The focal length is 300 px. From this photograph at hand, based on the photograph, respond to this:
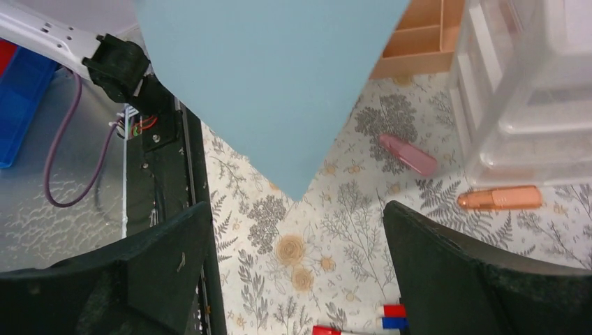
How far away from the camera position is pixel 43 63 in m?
0.74

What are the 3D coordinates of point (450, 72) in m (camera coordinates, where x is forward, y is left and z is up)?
(0.415, -0.210, 0.136)

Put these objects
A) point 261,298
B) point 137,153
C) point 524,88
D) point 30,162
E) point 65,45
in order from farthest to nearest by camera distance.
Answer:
1. point 30,162
2. point 137,153
3. point 65,45
4. point 261,298
5. point 524,88

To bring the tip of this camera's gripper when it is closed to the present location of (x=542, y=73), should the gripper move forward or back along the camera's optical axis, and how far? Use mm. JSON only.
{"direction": "forward", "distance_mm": 45}

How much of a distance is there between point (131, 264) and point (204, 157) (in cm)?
46.0

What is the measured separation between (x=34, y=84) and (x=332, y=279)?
835 millimetres

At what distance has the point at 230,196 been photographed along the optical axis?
47.2cm

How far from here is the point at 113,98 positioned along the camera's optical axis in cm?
52.2

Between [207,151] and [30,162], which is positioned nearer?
[207,151]

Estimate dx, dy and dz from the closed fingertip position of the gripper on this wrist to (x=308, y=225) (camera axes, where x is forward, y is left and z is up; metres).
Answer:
(0.267, -0.015, -0.057)

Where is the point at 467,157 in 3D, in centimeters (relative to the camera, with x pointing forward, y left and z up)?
(36.6, -20.6, 1.7)

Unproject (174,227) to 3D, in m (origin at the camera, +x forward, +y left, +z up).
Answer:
(0.106, 0.044, -0.020)

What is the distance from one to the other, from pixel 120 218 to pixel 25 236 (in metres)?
0.22

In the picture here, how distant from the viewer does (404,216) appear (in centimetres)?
12.0

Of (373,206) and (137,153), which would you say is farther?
(137,153)

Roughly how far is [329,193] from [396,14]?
1.049 ft

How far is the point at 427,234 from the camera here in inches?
3.90

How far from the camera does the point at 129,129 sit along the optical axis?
0.60 metres

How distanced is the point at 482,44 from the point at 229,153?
0.38 metres

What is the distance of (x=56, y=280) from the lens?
5.5 centimetres

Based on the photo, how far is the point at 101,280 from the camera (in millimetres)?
67

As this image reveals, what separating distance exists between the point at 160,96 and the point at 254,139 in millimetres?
386

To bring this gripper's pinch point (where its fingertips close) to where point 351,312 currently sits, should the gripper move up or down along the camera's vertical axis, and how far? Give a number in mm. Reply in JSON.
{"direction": "down", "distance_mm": 150}

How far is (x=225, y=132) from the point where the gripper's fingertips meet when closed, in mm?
175

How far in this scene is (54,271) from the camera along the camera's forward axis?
64mm

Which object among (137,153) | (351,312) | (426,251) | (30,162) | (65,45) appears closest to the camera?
(426,251)

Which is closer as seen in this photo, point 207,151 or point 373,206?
point 373,206
